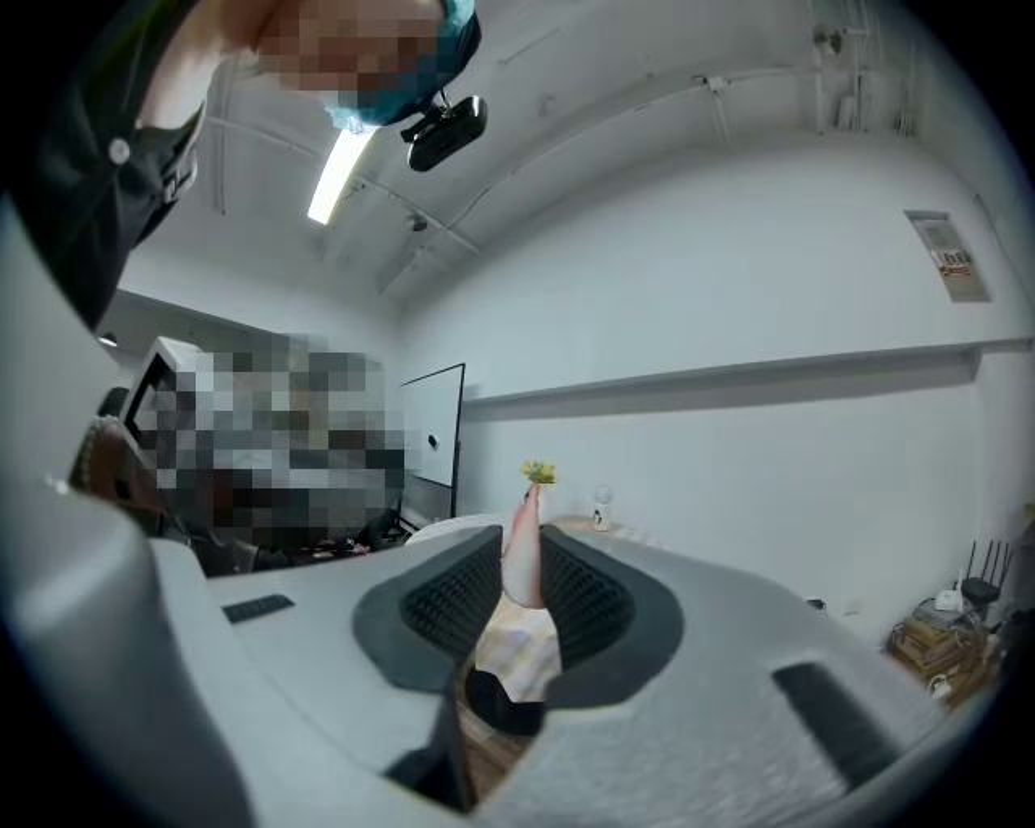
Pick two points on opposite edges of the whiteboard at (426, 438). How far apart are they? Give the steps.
True span ≈ 89.6 cm
Endpoints: (423, 477), (433, 374)
Apparent span = sqrt((433 - 423)^2 + (477 - 374)^2) = 103 px
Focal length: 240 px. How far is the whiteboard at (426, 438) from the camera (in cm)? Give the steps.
Depth = focal length * true span / apparent span = 240 * 89.6 / 103 = 208.8 cm
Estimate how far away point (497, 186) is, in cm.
159.1
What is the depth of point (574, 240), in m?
1.564
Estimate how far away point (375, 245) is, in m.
2.477
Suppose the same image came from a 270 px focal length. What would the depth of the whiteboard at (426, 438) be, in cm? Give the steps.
Depth = focal length * true span / apparent span = 270 * 89.6 / 103 = 234.9 cm
